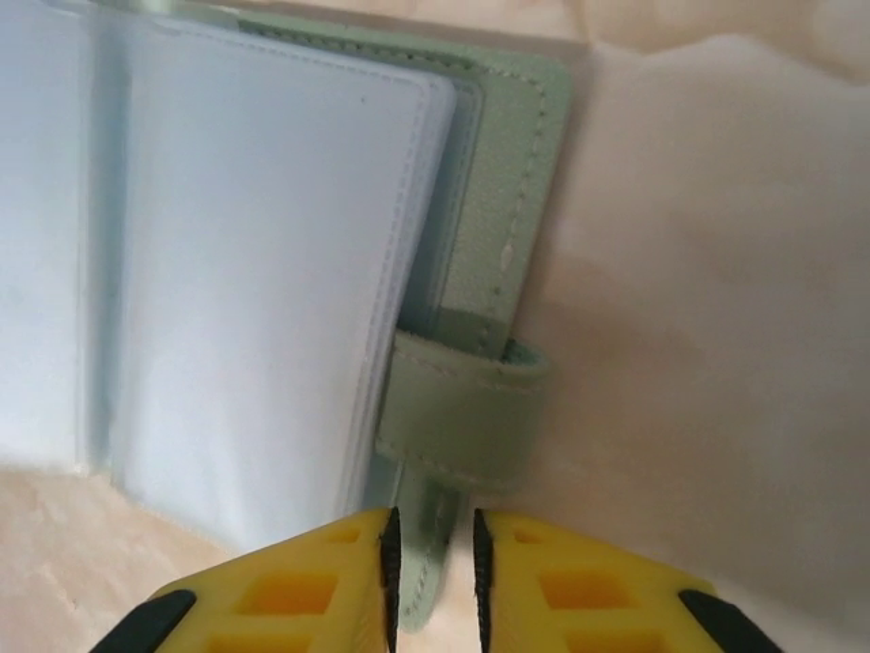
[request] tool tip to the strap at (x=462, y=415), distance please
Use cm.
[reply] 2.4 centimetres
